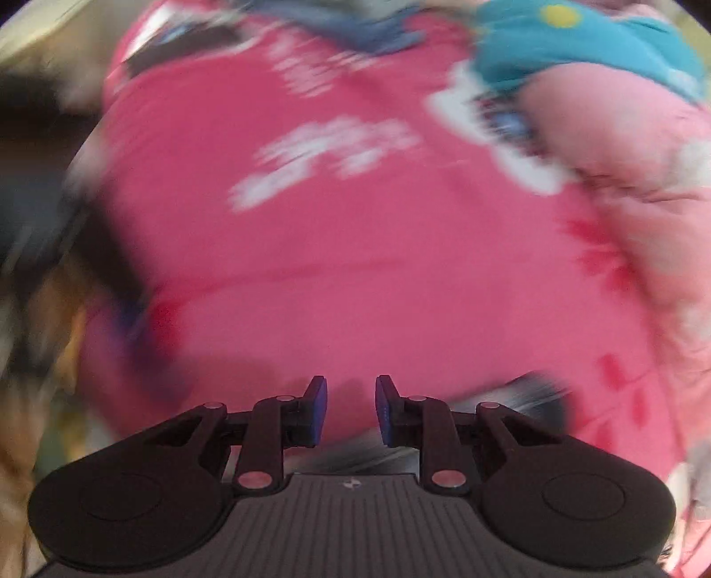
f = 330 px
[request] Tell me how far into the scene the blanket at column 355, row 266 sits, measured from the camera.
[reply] approx. 0.232 m
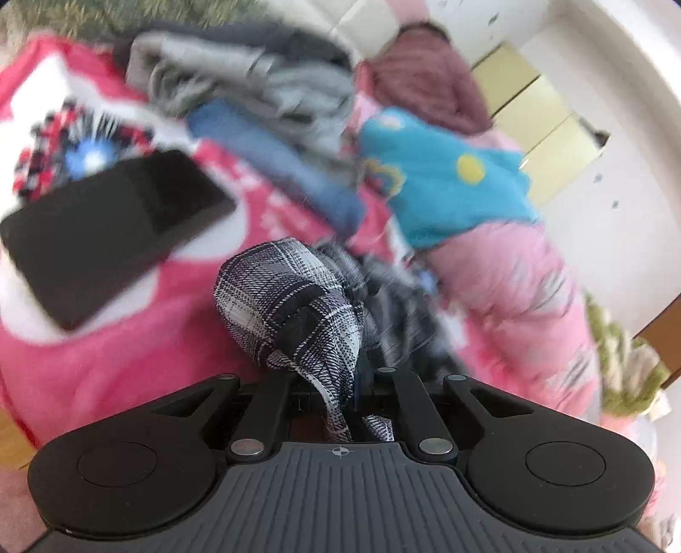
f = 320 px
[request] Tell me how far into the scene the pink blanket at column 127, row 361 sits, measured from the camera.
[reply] approx. 0.113 m
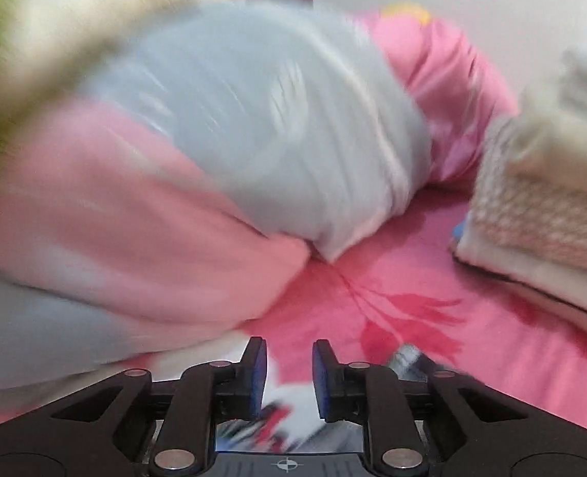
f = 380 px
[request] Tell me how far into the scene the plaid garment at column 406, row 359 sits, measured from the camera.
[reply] approx. 0.272 m
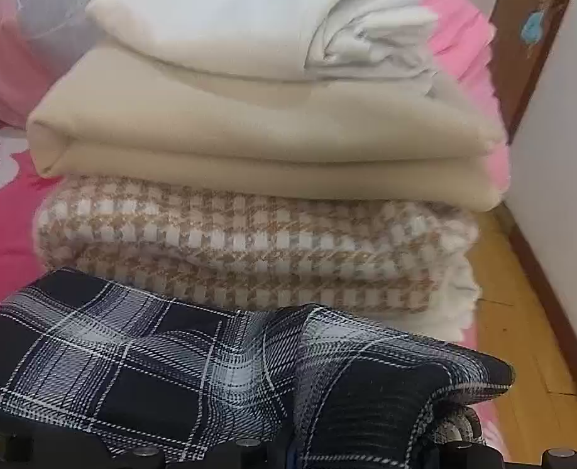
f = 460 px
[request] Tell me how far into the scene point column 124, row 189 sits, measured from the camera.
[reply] approx. 0.206 m
